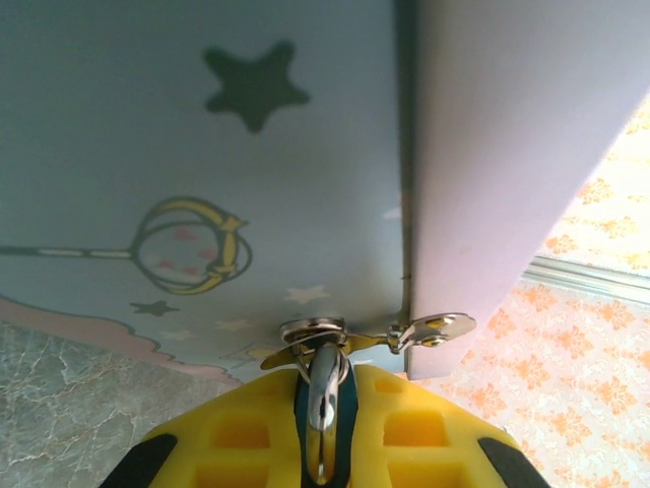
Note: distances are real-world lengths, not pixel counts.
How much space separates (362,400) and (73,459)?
0.130 meters

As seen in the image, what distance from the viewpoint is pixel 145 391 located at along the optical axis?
0.173 metres

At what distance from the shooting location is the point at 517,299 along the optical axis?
2.458ft

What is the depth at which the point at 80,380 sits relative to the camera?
0.454 feet

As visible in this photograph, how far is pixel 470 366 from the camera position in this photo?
0.701 metres

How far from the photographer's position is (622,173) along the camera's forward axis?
0.549 meters

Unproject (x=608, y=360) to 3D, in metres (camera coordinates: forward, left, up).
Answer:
(0.667, -0.487, -0.194)

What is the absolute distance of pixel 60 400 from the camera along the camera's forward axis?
13.2 cm

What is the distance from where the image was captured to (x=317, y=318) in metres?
0.079

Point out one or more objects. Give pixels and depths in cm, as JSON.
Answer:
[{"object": "padlock", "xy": [325, 417], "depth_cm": 6.3}, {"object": "clasp", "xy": [311, 330], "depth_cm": 8.0}]

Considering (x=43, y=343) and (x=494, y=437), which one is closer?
(x=494, y=437)

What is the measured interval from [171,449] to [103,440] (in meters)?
0.122

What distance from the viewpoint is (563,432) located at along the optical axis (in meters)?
0.624

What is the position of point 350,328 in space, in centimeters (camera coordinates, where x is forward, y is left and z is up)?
(8.2, -0.6, -1.7)

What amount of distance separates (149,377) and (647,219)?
2.338 ft

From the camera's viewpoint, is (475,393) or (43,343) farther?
(475,393)

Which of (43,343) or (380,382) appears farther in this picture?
(43,343)

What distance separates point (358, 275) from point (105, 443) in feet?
0.487
